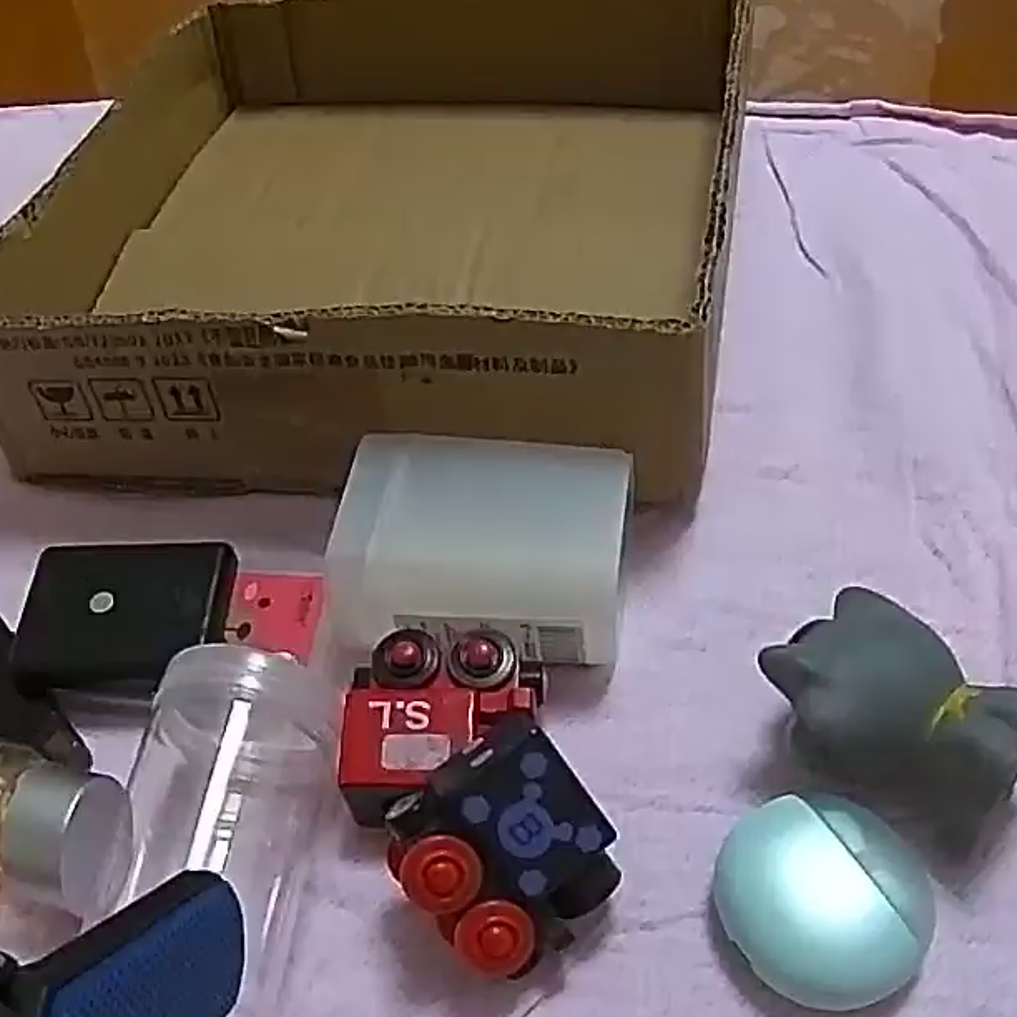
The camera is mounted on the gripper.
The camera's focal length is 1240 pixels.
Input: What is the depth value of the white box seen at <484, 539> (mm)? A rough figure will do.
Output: 343
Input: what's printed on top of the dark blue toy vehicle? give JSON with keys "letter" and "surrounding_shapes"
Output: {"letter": "B", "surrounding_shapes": "hexagons"}
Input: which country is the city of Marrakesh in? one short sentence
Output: Marrakesh is in Morocco.
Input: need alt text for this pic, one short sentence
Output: Assorted small toys and containers lie on a pink cloth in front of an open box.
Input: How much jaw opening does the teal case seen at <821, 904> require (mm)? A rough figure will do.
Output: 59
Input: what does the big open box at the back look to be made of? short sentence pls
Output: It looks like corrugated cardboard.
